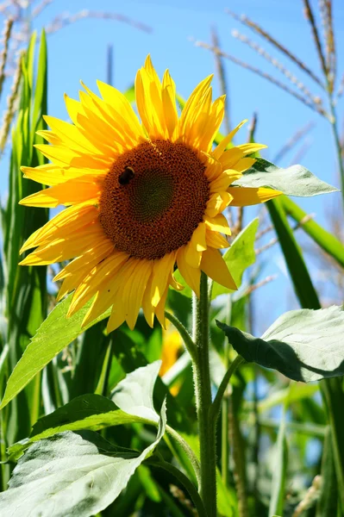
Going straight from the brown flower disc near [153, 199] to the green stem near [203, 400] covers 18.3 centimetres.
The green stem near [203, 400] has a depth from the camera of 82.2 centimetres.
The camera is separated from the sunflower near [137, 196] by 90.8 centimetres.
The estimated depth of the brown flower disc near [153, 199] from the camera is 89.3 centimetres.
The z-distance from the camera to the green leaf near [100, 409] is 82.8 centimetres.
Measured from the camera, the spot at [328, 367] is 74.5 centimetres away.
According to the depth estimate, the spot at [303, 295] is 100.0 centimetres from the camera.
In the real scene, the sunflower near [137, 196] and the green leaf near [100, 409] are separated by 19.6 centimetres, point to point.
